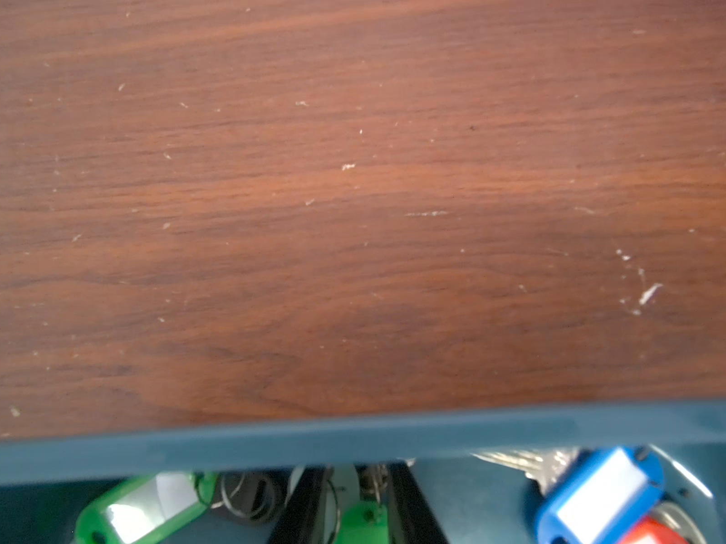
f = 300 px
Operator: For this image, determine the depth of the wooden table located at (337, 235). Answer in centimeters.
Robot: 12.0 centimetres.
Operator: the depth at the point at (504, 46)? Answer in centimeters.
Robot: 13.9 centimetres.
Operator: Please tell me the depth of the point at (71, 169) as seen from the camera. Answer in centimeters.
Robot: 12.1 centimetres.
Operator: Could you work out the distance between the wooden table located at (337, 235) and the point at (71, 169)? Answer in centimeters.
Robot: 11.0 centimetres.
Operator: The green key tag located at (362, 521) is how far from the camera? Answer in centimeters.
Robot: 9.0 centimetres.
